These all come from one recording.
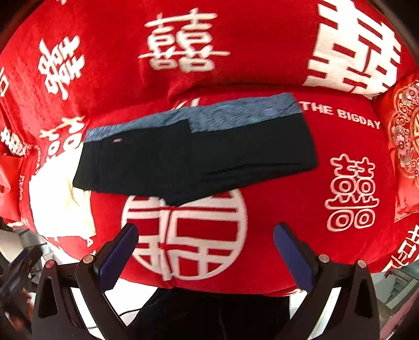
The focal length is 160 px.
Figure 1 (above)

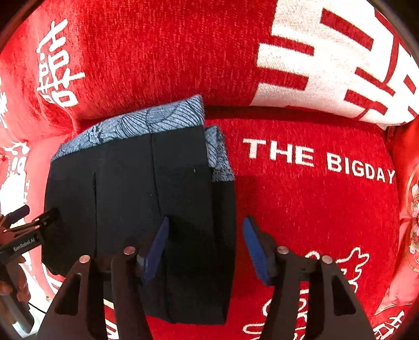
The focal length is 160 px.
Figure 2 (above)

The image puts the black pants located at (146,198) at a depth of 127 mm.
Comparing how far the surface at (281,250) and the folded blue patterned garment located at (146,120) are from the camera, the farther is the folded blue patterned garment located at (146,120).
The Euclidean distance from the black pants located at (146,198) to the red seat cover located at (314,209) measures 190 mm.
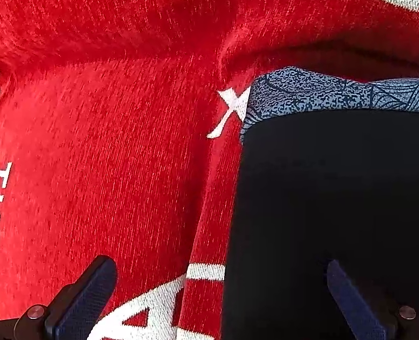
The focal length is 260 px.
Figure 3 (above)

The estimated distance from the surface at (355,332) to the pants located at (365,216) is 50 mm.
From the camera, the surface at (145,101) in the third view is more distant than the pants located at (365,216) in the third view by 131 mm.
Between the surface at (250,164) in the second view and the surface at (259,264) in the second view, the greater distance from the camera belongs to the surface at (250,164) in the second view.
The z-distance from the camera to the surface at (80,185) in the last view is 208 mm.
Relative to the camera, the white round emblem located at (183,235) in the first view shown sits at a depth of 308 mm.
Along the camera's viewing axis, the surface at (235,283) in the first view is 280 mm out.
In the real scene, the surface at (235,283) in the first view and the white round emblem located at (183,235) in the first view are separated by 153 mm, point to point.
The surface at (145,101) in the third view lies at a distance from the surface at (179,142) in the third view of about 53 mm.
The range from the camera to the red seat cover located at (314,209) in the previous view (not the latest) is 166 mm.
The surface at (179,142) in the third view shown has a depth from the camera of 220 mm.
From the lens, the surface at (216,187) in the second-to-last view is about 138 mm away.
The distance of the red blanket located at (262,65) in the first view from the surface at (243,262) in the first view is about 398 mm.
